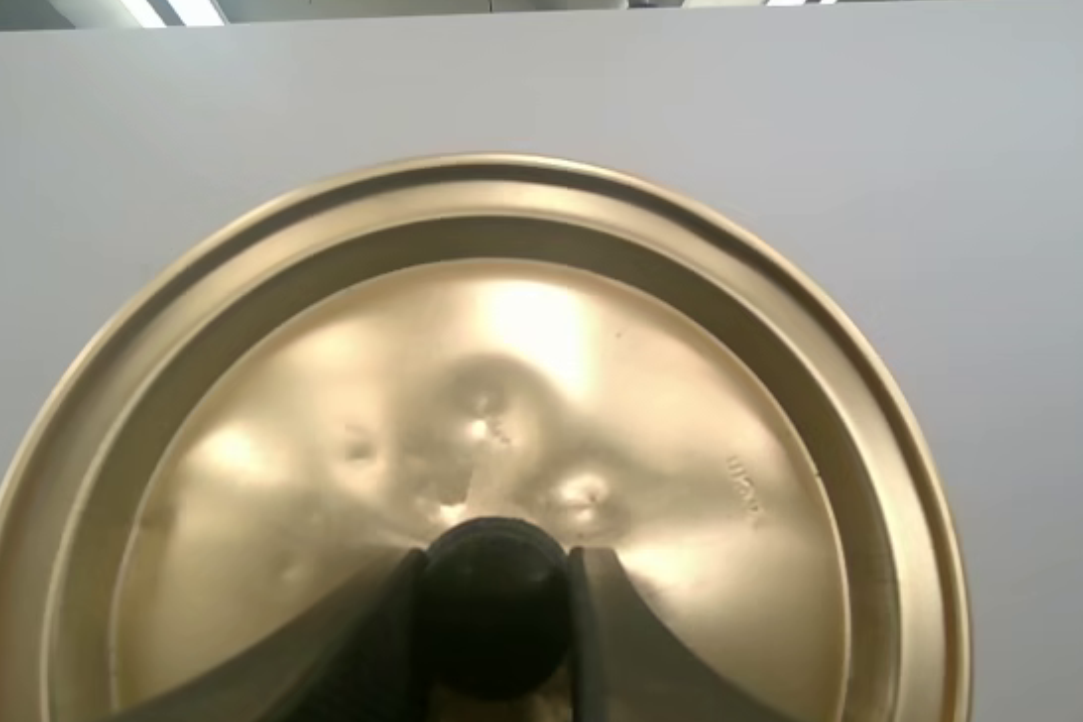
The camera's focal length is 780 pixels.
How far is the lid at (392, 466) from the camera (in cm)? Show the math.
Actual size ≈ 16.7 cm
Opposite edges: (24, 444), (943, 499)
Apparent size = √((943 − 24)² + (499 − 444)²) = 921 px
Depth = focal length × actual size / apparent size = 780 × 16.7 / 921 = 14.1 cm
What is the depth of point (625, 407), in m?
0.15
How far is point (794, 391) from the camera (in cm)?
15.0
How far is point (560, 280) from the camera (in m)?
0.15
